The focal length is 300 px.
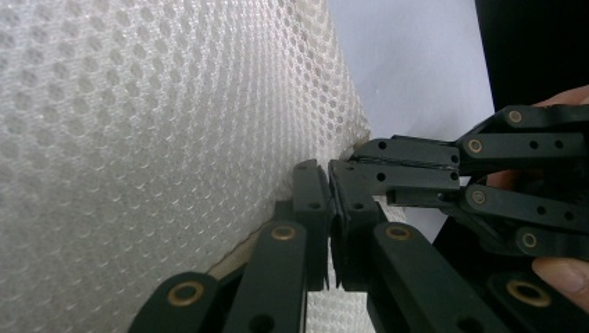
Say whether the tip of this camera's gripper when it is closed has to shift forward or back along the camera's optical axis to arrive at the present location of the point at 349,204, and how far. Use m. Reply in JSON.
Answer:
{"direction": "back", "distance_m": 0.035}

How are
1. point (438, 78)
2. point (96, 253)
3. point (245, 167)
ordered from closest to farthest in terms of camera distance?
1. point (96, 253)
2. point (245, 167)
3. point (438, 78)

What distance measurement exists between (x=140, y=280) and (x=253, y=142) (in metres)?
0.054

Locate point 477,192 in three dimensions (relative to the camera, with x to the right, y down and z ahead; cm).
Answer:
(6.8, 0.9, 11.2)

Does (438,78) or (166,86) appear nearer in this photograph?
(166,86)

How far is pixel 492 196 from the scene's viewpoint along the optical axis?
112 millimetres

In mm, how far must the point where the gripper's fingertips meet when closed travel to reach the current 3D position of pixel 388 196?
31

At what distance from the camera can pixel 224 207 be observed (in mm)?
101

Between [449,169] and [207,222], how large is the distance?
0.092 m

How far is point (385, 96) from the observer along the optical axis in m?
0.178

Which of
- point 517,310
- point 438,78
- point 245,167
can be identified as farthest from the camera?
point 438,78

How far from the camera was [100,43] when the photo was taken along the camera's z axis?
72mm

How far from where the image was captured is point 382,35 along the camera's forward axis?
7.00 inches

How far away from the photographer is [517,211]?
11.0 cm

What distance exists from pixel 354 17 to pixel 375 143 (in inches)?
3.16

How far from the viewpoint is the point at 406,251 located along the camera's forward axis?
64mm

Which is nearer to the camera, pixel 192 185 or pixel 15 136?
pixel 15 136

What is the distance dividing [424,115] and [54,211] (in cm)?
21.0

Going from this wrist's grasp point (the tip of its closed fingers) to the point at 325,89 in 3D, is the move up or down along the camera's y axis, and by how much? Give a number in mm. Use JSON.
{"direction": "up", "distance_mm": 40}

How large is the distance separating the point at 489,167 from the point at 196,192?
0.381 feet

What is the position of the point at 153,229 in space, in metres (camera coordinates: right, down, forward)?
(-0.040, 0.018, 0.085)

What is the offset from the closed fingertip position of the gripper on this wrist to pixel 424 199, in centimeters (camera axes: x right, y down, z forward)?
(4.2, 0.5, 0.6)

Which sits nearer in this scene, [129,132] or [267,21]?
[129,132]

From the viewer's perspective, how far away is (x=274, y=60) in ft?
0.372

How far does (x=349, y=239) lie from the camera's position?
0.255 feet

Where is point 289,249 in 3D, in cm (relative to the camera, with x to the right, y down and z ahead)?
(-0.1, 1.8, 6.6)

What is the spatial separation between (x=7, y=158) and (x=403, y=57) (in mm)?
198
